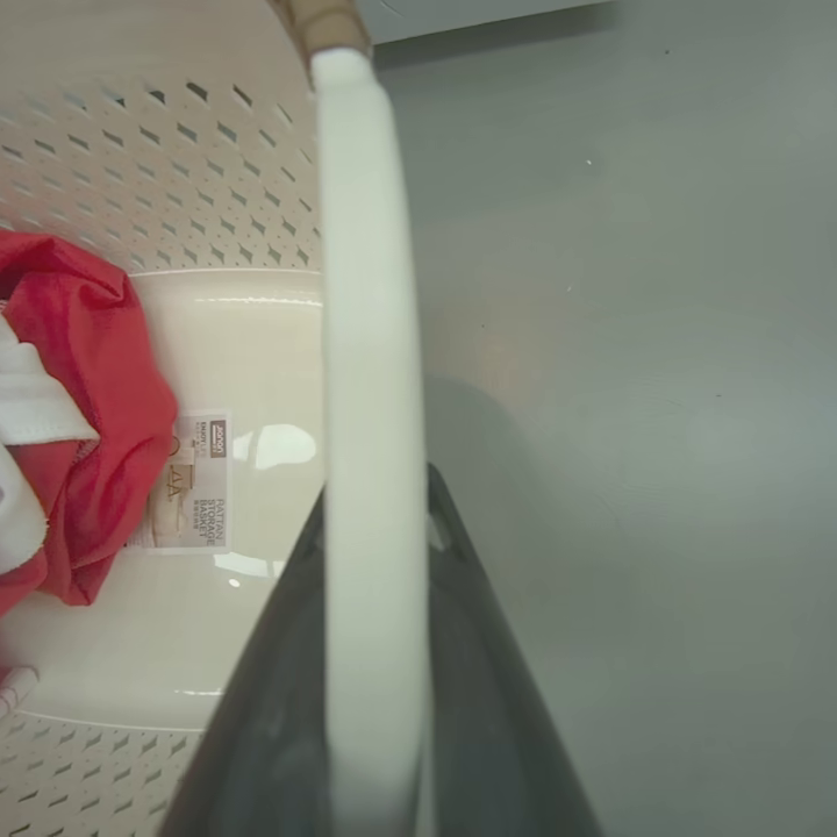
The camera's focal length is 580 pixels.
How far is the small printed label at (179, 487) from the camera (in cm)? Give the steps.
Real span: about 5.6 cm
Edge pixels: (179, 416), (179, 552)
Span in the image = 552 - 416 = 136 px
Distance = focal length * real span / span in the image = 580 * 5.6 / 136 = 23.9 cm
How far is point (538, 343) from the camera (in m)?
0.207
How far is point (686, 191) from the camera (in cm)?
19.5
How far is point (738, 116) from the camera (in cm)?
19.2
